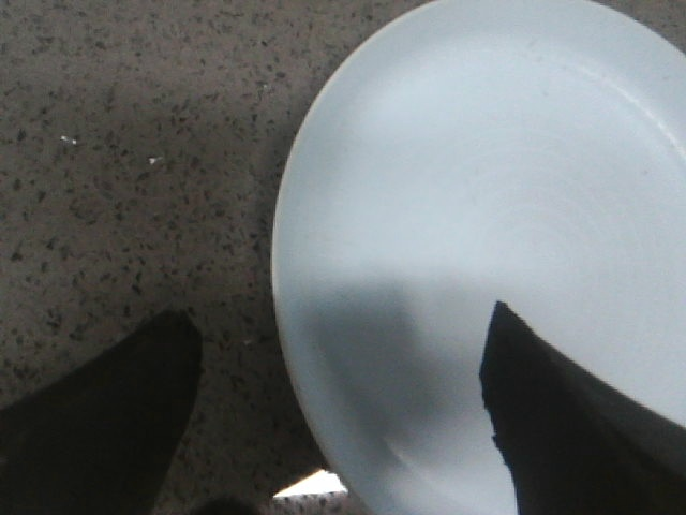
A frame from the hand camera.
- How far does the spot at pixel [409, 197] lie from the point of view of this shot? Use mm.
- 179 mm.
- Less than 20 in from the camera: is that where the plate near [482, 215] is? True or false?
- True.
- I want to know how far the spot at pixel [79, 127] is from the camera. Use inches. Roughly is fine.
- 6 in.
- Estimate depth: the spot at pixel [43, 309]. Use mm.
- 150 mm.
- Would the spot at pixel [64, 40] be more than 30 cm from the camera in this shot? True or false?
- False.
